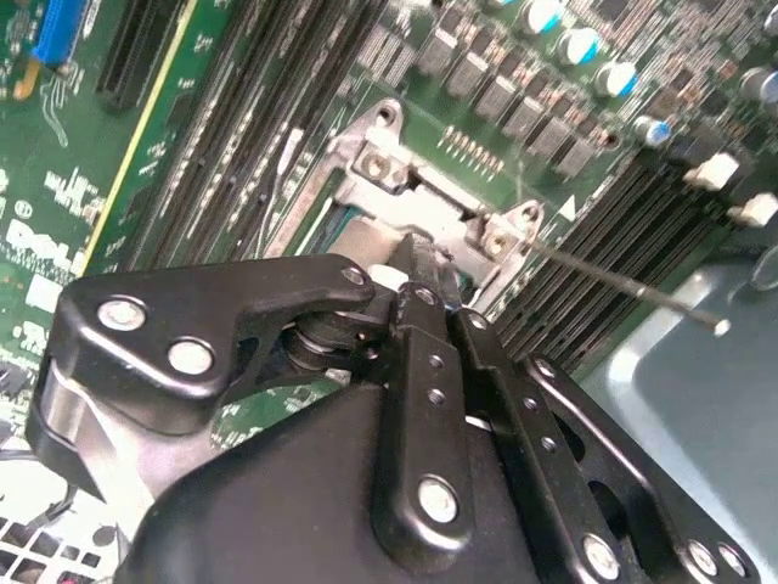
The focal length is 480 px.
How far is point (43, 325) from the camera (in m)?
0.177
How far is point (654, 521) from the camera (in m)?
0.086
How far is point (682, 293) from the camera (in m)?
0.175
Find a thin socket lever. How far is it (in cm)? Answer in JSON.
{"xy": [625, 285], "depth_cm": 17.2}
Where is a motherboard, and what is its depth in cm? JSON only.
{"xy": [179, 133], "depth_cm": 14.2}
